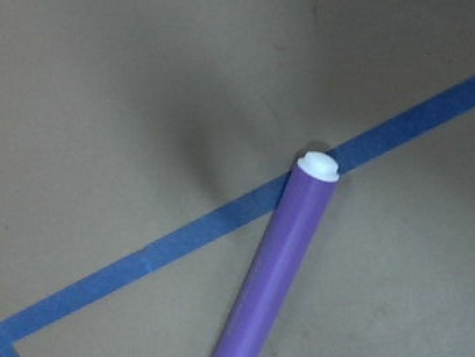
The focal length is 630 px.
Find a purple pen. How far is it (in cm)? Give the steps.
Position in the image: (315, 176)
Endpoints: (236, 302), (274, 319)
Size in pixels = √((274 - 236)² + (319 - 302)²) = 42 px
Physical size ≈ 1.5 cm
Depth = focal length × physical size / size in pixels = 630 × 1.5 / 42 = 22.5 cm
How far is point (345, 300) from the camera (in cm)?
23.4
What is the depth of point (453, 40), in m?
0.208
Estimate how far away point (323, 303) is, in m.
0.235
